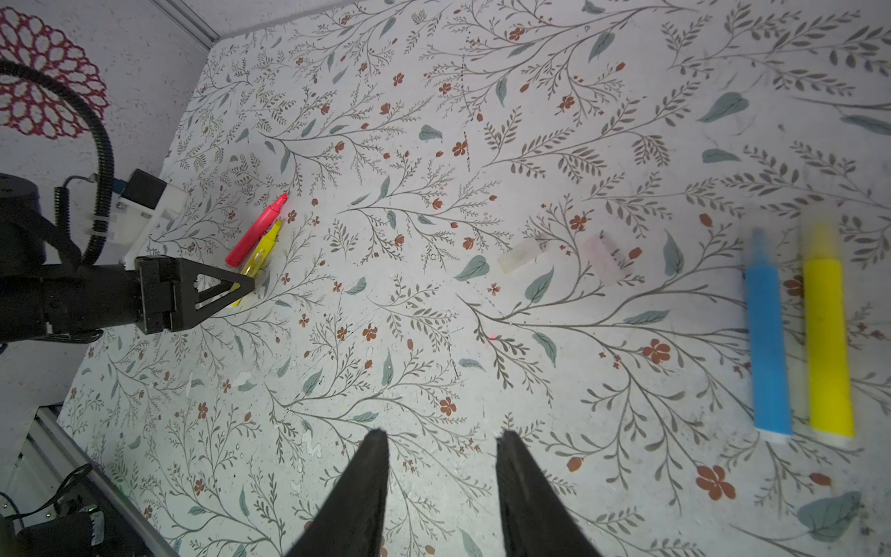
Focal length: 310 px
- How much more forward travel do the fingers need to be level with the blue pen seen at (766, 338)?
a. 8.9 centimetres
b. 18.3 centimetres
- a
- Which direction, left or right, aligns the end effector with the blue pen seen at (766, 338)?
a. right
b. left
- a
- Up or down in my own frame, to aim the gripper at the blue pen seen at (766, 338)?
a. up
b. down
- b
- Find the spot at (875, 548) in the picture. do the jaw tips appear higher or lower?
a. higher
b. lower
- a
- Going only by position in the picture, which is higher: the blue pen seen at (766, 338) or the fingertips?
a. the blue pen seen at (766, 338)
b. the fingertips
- a
